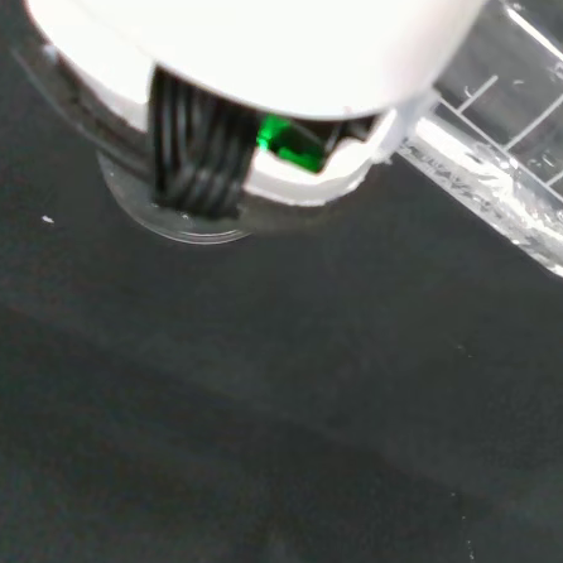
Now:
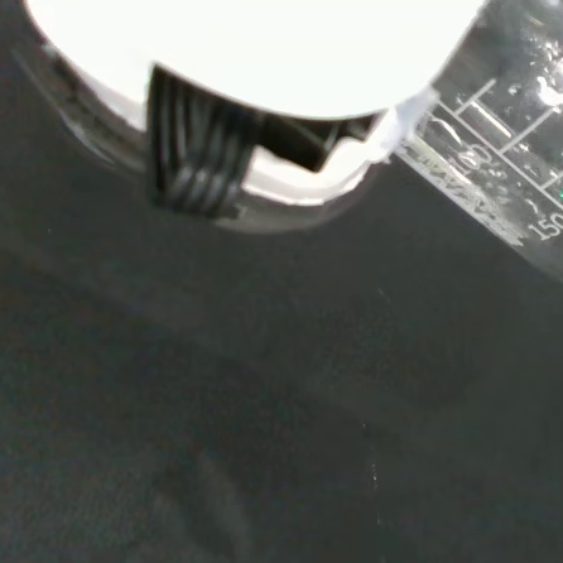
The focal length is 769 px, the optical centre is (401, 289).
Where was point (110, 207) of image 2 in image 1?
[166, 278]
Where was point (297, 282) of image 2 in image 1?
[365, 340]
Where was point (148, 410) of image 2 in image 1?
[212, 487]
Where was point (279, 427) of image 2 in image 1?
[357, 500]
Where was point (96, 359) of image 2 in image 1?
[155, 433]
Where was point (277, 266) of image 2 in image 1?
[341, 325]
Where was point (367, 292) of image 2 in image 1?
[445, 345]
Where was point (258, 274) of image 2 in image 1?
[322, 334]
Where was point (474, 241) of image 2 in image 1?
[562, 283]
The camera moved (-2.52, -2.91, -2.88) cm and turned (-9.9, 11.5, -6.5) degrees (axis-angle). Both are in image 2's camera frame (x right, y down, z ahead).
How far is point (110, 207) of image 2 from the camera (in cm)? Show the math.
Match in image 1: (166, 278)
Lens distortion: small
Corrected for the turn = (166, 278) rotated by (9.9, -11.5, 6.5) degrees = (-13, 97)
Disparity in x = -13 - 110 = -123 px
Pixels from centre = -13 - 401 = -414 px
Depth = (focal length * move right - pixels from centre * move ahead) / disparity = (769 * (-2.52) - (-414) * (-2.88)) / (-123) = (-1937.88 - 1192.32) / (-123) = -3130.2 / (-123) = 25.4 cm
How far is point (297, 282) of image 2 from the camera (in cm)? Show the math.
Match in image 1: (365, 340)
Lens distortion: small
Corrected for the turn = (365, 340) rotated by (9.9, -11.5, 6.5) degrees = (208, 192)
Disparity in y = 192 - 282 = -90 px
Pixels from centre = 192 - 289 = -97 px
Depth = (focal length * move down - pixels from centre * move ahead) / disparity = (769 * (-2.91) - (-97) * (-2.88)) / (-90) = (-2237.79 - 279.36) / (-90) = -2517.15 / (-90) = 28.0 cm
